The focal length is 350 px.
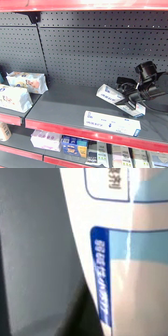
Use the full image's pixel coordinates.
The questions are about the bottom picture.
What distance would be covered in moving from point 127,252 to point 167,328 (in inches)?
0.71

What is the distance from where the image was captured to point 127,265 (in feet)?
0.211

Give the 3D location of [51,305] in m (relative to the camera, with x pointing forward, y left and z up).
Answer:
(0.179, 0.016, -0.027)

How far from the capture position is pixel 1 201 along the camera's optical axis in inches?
7.05

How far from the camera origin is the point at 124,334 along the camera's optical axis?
0.070m

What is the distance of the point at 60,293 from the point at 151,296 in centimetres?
11.7

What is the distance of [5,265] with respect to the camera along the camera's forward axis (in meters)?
0.178

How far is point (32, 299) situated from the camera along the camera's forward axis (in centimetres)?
17.9

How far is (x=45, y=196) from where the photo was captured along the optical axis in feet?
0.592

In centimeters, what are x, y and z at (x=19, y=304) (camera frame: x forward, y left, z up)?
(17.8, 3.1, -2.6)

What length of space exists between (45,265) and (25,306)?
0.022 m

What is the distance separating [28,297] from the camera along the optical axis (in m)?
0.179

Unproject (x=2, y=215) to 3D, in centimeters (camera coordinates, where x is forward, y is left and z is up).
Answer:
(17.9, 3.9, 1.8)

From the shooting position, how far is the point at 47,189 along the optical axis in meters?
0.181

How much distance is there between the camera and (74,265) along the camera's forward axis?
0.181 meters
